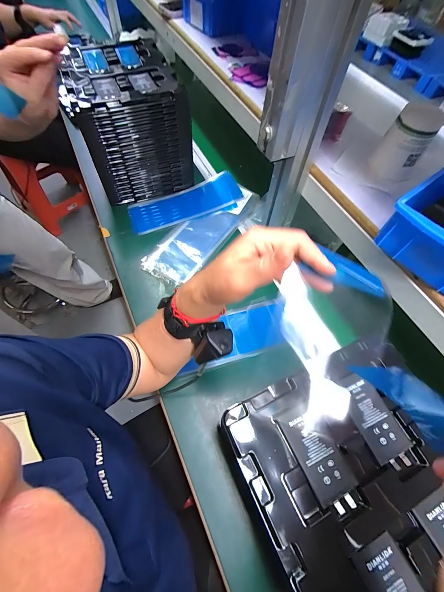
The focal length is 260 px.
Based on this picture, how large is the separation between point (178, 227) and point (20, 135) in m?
0.327

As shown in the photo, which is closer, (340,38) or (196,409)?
(340,38)

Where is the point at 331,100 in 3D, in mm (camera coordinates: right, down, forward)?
(133, -237, 313)

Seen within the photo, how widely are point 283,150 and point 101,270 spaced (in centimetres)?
126.2

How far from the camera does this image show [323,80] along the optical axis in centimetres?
28.9

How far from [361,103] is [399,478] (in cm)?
69.7

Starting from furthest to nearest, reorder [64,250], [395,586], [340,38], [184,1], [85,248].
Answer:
[85,248]
[64,250]
[184,1]
[340,38]
[395,586]

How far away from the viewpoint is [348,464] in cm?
25.6

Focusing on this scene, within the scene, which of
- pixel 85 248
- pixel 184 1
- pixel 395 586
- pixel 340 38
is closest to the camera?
pixel 395 586

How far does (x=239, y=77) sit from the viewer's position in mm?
498

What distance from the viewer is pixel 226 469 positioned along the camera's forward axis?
39.2 centimetres

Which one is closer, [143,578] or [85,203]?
[143,578]

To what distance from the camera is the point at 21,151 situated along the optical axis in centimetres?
101.5

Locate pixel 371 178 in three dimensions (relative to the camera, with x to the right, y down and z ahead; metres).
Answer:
(0.221, -0.173, 0.380)

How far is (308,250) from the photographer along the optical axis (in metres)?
0.222

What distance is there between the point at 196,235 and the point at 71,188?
1.402 meters

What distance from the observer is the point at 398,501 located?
0.241 meters

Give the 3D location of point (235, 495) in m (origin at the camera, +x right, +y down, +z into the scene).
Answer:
(0.021, 0.292, 0.379)

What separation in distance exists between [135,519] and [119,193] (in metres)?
0.599

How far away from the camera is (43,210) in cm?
134.7

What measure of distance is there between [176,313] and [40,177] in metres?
1.716

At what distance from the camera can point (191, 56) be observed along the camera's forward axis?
603 millimetres

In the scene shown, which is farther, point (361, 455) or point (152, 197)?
point (152, 197)
